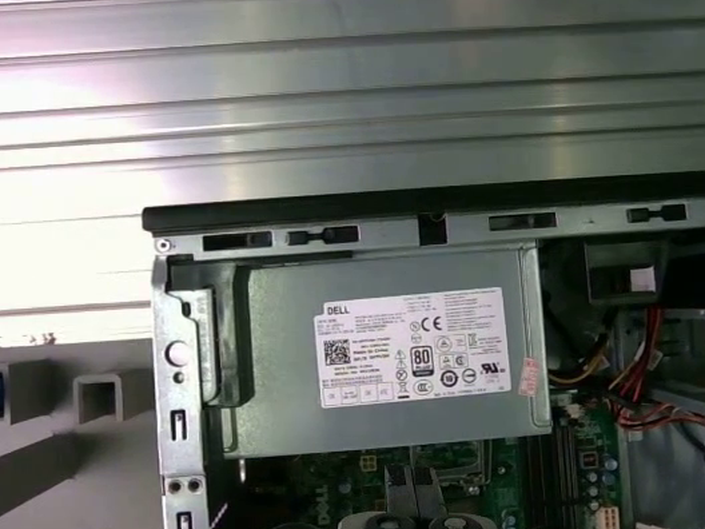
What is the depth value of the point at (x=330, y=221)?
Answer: It's about 0.207 m away.
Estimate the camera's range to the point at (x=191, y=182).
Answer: It's roughly 0.384 m from the lens.
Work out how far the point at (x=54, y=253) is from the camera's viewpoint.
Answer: Roughly 0.382 m.
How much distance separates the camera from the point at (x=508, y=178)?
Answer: 0.381 m or so.
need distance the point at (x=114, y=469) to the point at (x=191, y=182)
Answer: 0.207 m or so.
